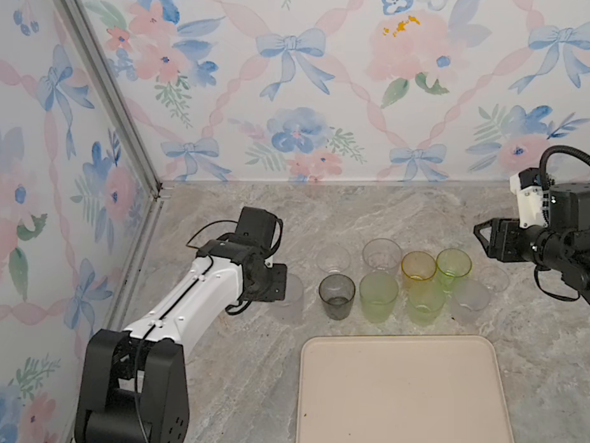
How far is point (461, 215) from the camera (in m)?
1.188
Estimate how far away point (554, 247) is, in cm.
67.6
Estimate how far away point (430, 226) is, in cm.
116.8
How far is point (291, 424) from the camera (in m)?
0.857
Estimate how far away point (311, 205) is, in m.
1.204
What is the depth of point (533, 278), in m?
0.736
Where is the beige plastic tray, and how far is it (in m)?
(374, 410), 0.869 m
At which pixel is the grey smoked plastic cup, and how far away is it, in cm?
(337, 294), 104.2 cm
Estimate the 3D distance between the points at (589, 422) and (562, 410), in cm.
4.6
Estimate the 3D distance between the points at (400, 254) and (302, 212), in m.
0.321
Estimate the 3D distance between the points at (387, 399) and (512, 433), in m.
0.227
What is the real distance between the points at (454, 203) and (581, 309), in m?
0.388
